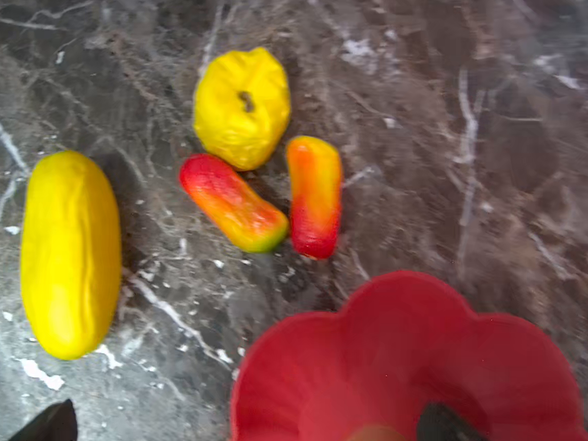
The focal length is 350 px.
[request] If a laser pointer's dot moved from the smooth oblong yellow fruit near [70, 254] to the bumpy round yellow fruit near [242, 108] on a screen displaying this picture, would it travel left or right?
(A) left
(B) right
[reply] (B)
[request] If the smooth oblong yellow fruit near [70, 254] were pushed straight toward the bumpy round yellow fruit near [242, 108], which way would it move from the camera's view, left or right?
(A) right
(B) left
[reply] (A)
[request] If you pan a magnifier upward starting at the photo's bottom edge, which of the bumpy round yellow fruit near [242, 108] or the smooth oblong yellow fruit near [70, 254] does it pass over first?
(A) the bumpy round yellow fruit
(B) the smooth oblong yellow fruit
[reply] (B)
